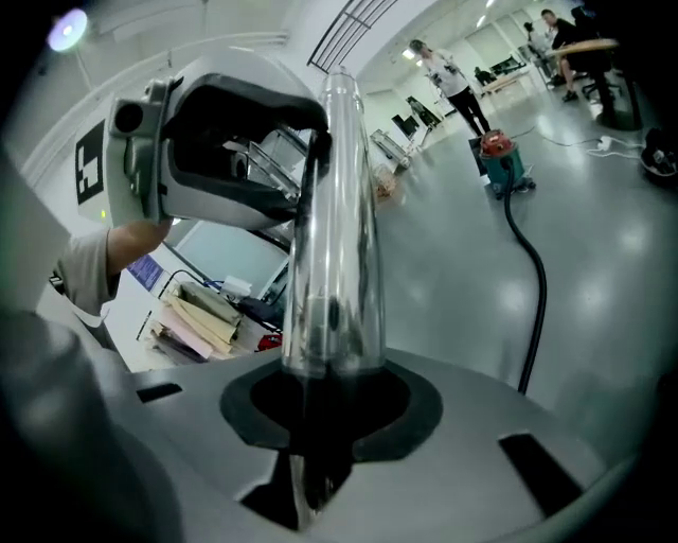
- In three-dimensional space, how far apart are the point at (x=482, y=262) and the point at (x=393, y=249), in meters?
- Roughly 0.94 meters
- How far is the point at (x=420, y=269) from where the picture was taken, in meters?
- Roughly 1.22 meters
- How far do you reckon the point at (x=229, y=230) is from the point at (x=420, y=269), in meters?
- Roughly 2.27 meters
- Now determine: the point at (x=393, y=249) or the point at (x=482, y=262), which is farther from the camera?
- The point at (x=393, y=249)
